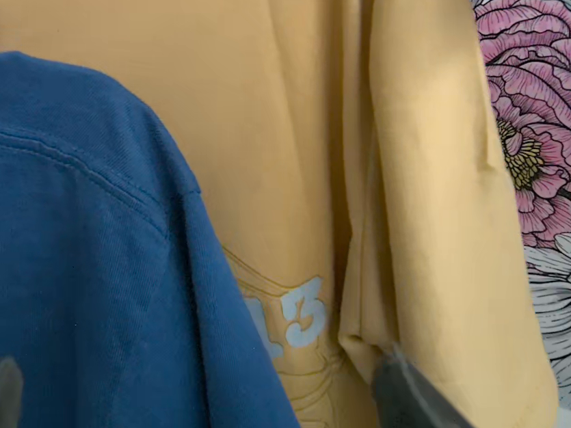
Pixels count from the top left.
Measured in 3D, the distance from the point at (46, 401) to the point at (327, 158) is 14.2 cm.
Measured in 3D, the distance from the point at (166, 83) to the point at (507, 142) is 58.9 cm.
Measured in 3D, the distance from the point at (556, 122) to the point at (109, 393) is 62.0 cm.
